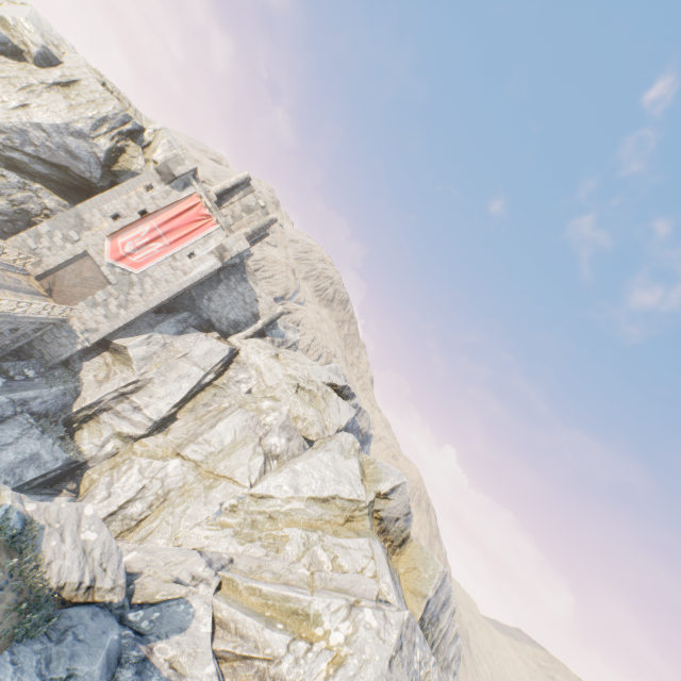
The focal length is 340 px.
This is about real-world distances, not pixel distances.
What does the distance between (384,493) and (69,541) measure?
1712 cm

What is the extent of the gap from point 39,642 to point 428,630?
70.9ft

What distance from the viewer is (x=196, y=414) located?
88.0ft

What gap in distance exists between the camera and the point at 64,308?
75.6ft

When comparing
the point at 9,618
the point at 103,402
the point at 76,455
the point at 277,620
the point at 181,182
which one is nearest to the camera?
the point at 9,618

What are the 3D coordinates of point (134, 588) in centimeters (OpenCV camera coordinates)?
(-787, 950, 1302)

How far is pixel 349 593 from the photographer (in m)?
15.3

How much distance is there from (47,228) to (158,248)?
7.33m

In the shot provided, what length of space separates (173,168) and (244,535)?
27389mm

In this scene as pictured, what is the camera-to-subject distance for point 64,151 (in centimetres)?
2578

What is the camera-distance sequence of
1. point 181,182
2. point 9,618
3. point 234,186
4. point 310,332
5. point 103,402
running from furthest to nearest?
point 310,332
point 234,186
point 181,182
point 103,402
point 9,618

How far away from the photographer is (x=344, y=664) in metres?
12.0

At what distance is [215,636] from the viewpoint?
12164mm

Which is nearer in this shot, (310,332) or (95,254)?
(95,254)

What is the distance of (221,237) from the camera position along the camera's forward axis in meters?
29.4

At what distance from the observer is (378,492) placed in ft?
75.3

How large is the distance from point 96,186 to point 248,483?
26297mm

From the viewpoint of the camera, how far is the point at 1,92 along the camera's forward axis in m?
24.5

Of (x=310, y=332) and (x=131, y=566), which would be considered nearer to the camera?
(x=131, y=566)

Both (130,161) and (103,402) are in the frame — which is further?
(130,161)

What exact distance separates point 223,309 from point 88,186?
46.3 ft

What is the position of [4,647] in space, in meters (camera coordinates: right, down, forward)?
(-7.98, 7.30, 8.09)

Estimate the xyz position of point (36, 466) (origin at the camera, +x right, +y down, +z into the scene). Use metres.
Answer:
(-17.96, 7.45, 20.12)
